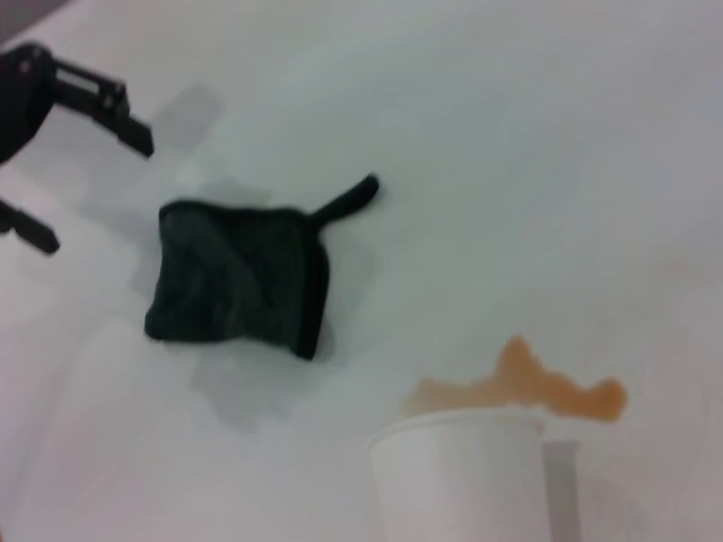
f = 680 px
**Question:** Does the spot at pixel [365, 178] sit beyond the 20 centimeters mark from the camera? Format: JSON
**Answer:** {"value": true}

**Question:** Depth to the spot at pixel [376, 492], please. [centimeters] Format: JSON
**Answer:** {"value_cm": 31.0}

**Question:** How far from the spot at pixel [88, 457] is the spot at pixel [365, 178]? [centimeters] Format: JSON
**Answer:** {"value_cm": 21.7}

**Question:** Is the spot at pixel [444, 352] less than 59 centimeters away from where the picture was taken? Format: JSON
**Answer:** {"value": true}

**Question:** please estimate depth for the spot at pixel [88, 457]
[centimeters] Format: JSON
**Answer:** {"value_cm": 36.3}

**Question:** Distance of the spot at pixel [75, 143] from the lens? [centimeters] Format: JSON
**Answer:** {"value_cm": 52.2}

